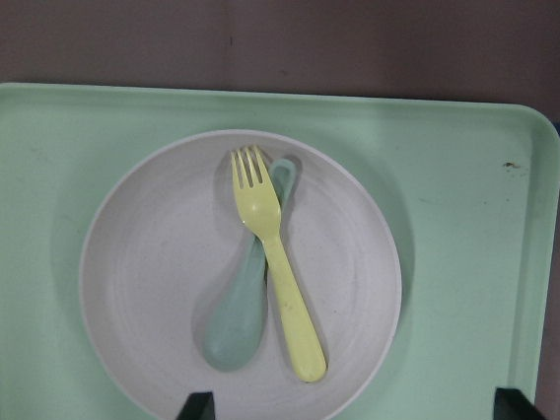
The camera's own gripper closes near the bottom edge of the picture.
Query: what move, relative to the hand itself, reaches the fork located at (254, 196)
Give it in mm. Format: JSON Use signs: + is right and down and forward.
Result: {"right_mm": -50, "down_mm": -68, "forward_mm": 128}
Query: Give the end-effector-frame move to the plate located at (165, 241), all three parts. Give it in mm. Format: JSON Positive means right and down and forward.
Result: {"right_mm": -113, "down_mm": -39, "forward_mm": 147}
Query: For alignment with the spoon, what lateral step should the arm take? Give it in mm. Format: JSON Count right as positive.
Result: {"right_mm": -69}
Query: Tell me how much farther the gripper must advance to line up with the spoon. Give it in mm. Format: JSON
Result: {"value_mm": 147}
